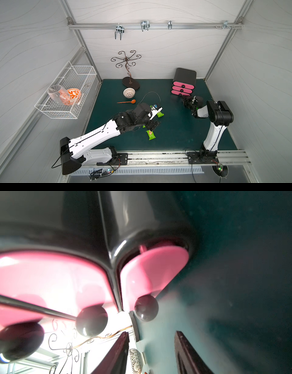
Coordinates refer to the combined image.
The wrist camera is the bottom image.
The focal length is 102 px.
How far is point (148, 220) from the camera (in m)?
0.052
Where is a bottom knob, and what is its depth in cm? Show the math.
Pixel: (146, 307)
Edges: (142, 296), (150, 320)
Span in pixels = √((150 - 142)² + (320 - 296)²) = 25 px
Real span ≈ 2.9 cm
Distance = focal length × real span / span in pixels = 102 × 2.9 / 25 = 11.8 cm
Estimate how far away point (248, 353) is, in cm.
5.8
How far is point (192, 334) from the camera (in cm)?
10.4
